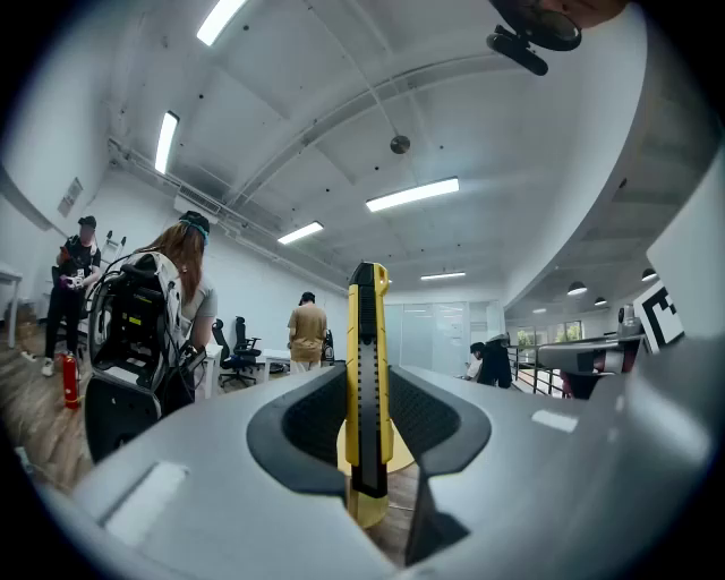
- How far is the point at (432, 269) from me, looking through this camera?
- 3.01 meters from the camera.
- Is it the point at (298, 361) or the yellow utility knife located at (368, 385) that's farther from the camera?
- That's the point at (298, 361).
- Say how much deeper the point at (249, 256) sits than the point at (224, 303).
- 0.34 meters more distance.
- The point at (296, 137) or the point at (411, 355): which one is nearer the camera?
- The point at (296, 137) is the nearer one.
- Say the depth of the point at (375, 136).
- Depth: 1.02 meters.
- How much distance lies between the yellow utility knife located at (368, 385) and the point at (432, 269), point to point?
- Looks like 3.19 meters.
